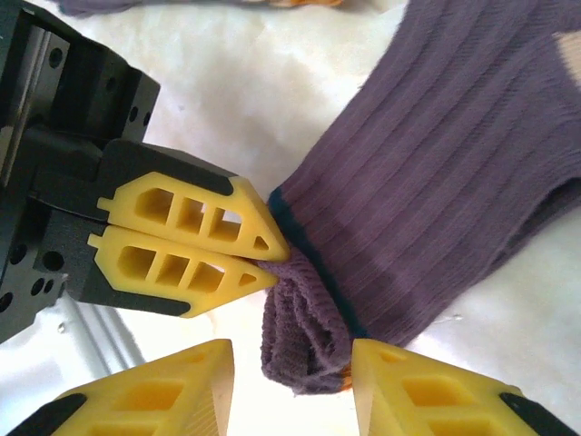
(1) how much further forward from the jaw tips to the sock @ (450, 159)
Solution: The sock @ (450, 159) is 54mm ahead.
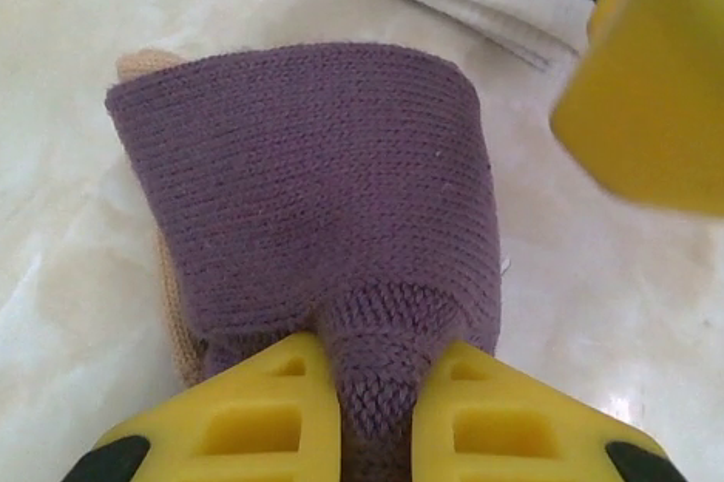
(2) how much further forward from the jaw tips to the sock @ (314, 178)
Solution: The sock @ (314, 178) is 19mm ahead.
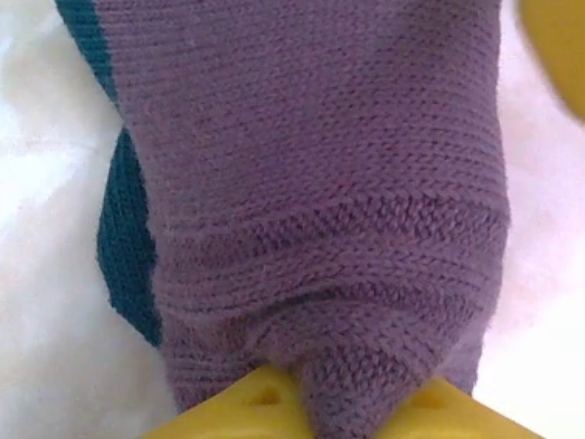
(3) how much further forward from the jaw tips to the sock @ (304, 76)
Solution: The sock @ (304, 76) is 19mm ahead.
